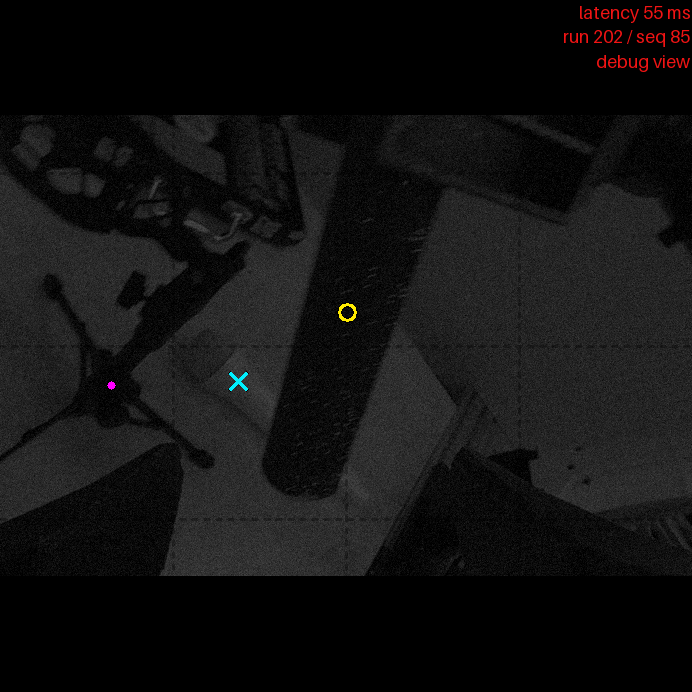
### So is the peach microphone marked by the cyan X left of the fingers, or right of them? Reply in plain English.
Left, I think.

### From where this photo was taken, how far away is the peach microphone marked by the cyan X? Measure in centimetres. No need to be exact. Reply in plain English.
Close to 45 centimeters.

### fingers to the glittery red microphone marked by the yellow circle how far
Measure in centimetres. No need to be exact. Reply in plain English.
6 centimeters from the fingertips.

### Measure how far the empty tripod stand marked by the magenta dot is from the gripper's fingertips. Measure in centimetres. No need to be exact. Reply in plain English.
22 centimeters.

